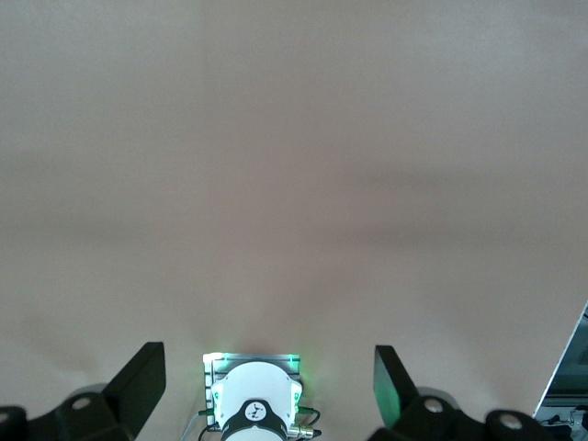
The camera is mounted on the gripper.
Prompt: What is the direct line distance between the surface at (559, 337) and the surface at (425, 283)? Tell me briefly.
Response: approx 13.4 inches

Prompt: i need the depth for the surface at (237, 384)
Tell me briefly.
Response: Around 27.1 inches.

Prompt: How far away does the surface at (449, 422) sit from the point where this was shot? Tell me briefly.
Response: The camera is 3.8 inches from the surface at (449, 422).

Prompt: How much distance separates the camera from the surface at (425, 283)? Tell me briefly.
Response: It's roughly 26.5 inches from the lens.

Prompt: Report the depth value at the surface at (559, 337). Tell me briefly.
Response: The depth is 29.2 inches.

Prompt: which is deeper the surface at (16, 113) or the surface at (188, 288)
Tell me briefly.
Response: The surface at (188, 288), by depth.

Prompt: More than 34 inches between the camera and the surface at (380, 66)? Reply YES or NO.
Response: NO

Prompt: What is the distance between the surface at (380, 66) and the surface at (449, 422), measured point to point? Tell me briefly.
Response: Estimated: 20.5 inches.

